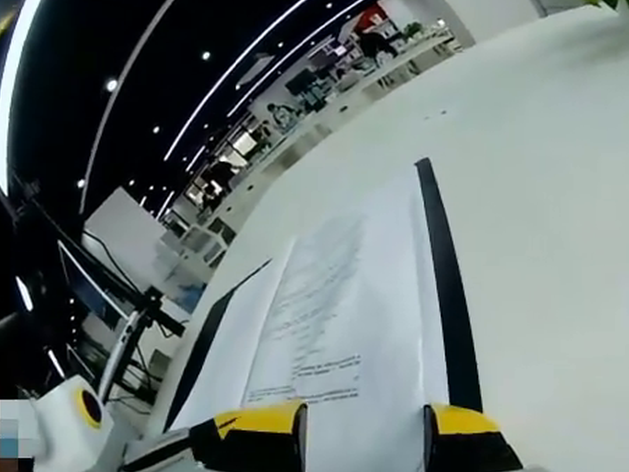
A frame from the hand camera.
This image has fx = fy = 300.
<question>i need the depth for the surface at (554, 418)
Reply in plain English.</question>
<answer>In camera coordinates, the surface at (554, 418) has a depth of 68 millimeters.</answer>
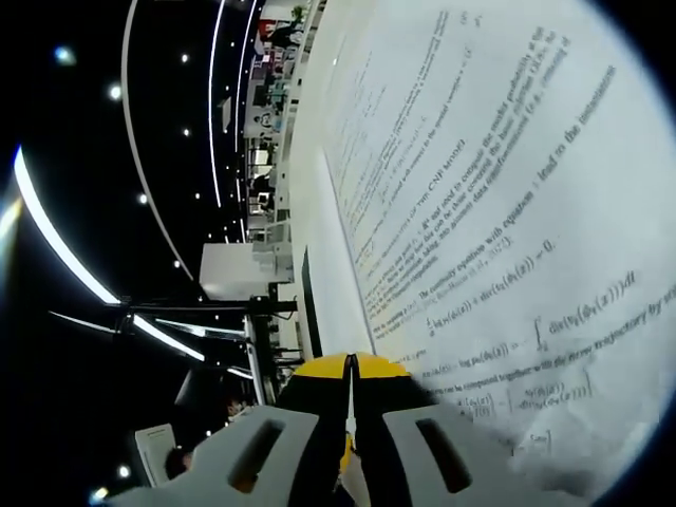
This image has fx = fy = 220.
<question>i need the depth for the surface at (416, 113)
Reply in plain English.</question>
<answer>In camera coordinates, the surface at (416, 113) has a depth of 64 millimeters.</answer>
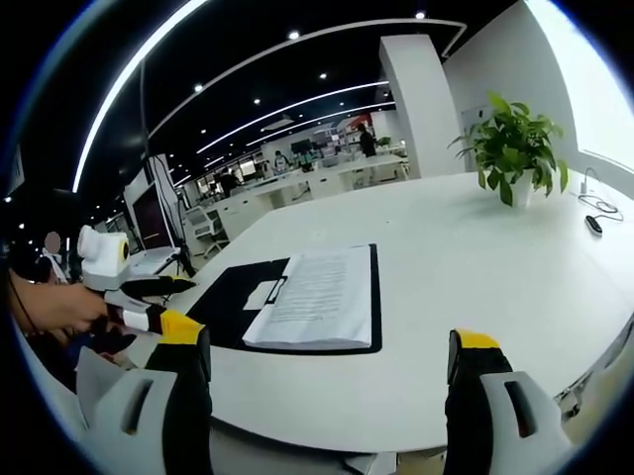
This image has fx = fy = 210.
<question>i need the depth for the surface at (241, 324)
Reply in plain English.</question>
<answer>In camera coordinates, the surface at (241, 324) has a depth of 377 millimeters.</answer>
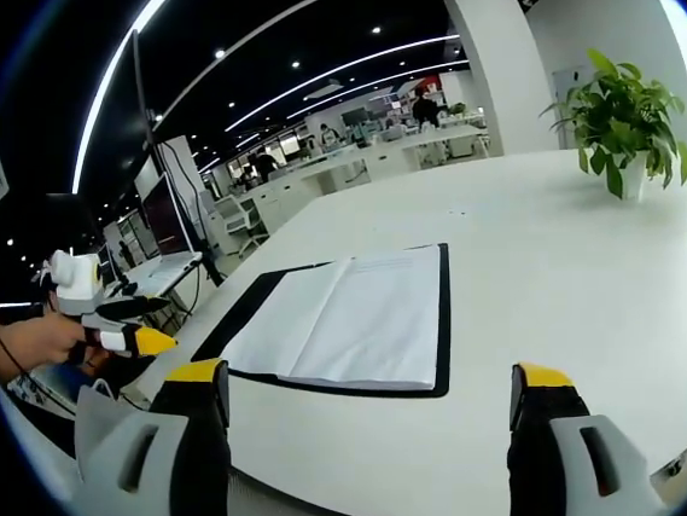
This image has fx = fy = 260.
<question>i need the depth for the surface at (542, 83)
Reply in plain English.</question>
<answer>In camera coordinates, the surface at (542, 83) has a depth of 1563 millimeters.</answer>
